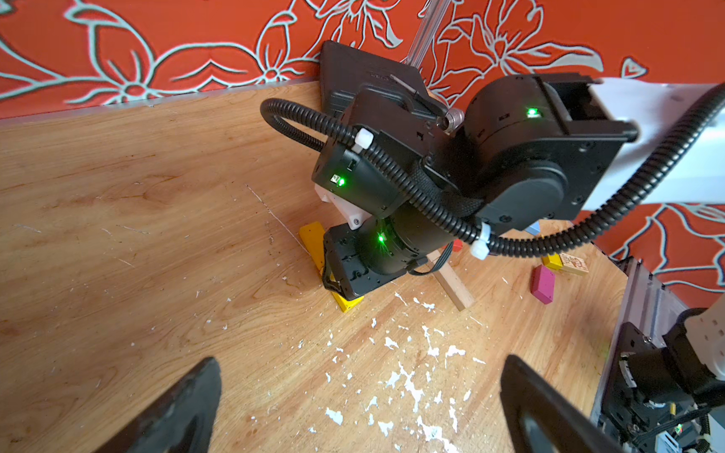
The estimated depth of pixel (348, 139) from the camera is 6.7 in.
The straight-line distance between pixel (348, 139) and pixel (417, 321) is 11.2 in.
Along the camera's viewing axis, pixel (498, 120) is 6.6 in out.
